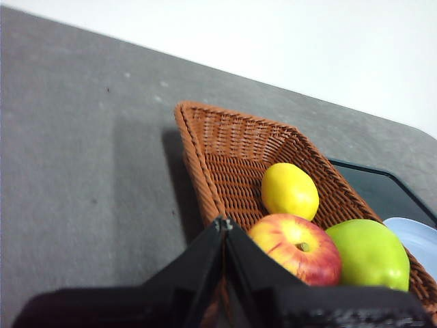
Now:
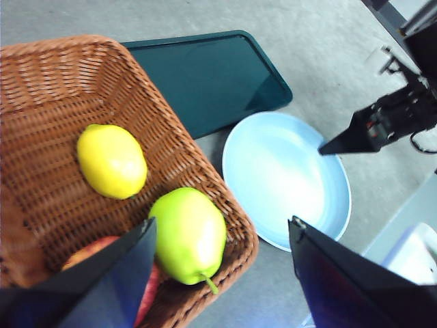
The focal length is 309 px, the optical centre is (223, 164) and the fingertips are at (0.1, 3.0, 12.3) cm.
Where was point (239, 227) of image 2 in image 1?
[420, 284]
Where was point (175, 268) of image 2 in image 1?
[357, 273]
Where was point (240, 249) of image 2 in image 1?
[427, 302]
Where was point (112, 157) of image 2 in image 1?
[294, 182]
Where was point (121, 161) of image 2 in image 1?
[300, 188]
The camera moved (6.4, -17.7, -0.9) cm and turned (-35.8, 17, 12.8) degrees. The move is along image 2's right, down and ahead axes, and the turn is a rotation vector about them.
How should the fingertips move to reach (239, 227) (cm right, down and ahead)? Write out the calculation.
Same point in image 1: (420, 284)
Lens distortion: small
Corrected for the turn = (420, 284) rotated by (35.8, -17, -12.8) degrees = (305, 50)
Disparity in y = 50 - 227 = -177 px
Pixels from centre = 50 - 164 = -114 px
Depth = (focal length * move down - pixels from centre * move ahead) / disparity = (309 * (-17.7) - (-114) * (-0.9)) / (-177) = (-5469.3 - 102.6) / (-177) = -5571.9 / (-177) = 31.5 cm
Right of the camera = (x - centre x) * depth / focal length = (239 - 223) * 31.5 / 309 = 1.6 cm
Down from the camera = (y - centre y) * depth / focal length = (227 - 164) * 31.5 / 309 = 6.4 cm
Offset = (right, down, depth) - fingertips = (1.6, 6.4, 31.5) - (0.1, 3.0, 12.3) = (1.5, 3.4, 19.2) cm
Between the fingers? no
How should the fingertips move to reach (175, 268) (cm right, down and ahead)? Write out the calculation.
Same point in image 1: (357, 273)
Lens distortion: small
Corrected for the turn = (357, 273) rotated by (35.8, -17, -12.8) degrees = (254, 52)
Disparity in y = 52 - 268 = -216 px
Pixels from centre = 52 - 164 = -112 px
Depth = (focal length * move down - pixels from centre * move ahead) / disparity = (309 * (-17.7) - (-112) * (-0.9)) / (-216) = (-5469.3 - 100.8) / (-216) = -5570.1 / (-216) = 25.8 cm
Right of the camera = (x - centre x) * depth / focal length = (175 - 223) * 25.8 / 309 = -4.0 cm
Down from the camera = (y - centre y) * depth / focal length = (268 - 164) * 25.8 / 309 = 8.7 cm
Offset = (right, down, depth) - fingertips = (-4.0, 8.7, 25.8) - (0.1, 3.0, 12.3) = (-4.1, 5.7, 13.5) cm
Between the fingers? no
